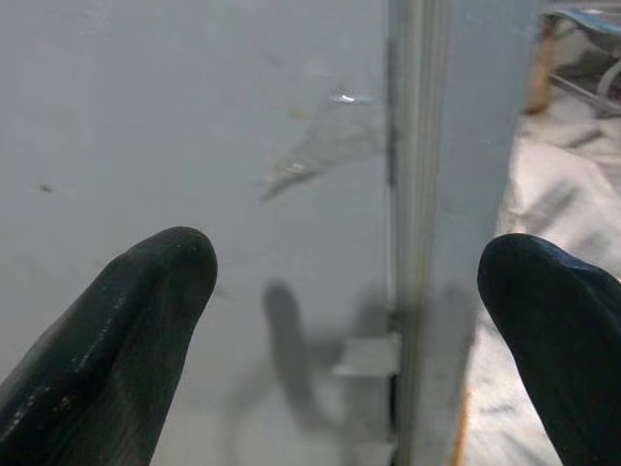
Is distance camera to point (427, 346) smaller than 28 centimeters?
yes
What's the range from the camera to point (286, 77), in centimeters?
14.2 centimeters
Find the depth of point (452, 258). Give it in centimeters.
17.9 centimeters
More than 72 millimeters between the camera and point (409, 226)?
yes
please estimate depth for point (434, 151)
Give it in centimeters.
14.7 centimeters
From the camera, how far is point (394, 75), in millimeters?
135 millimeters
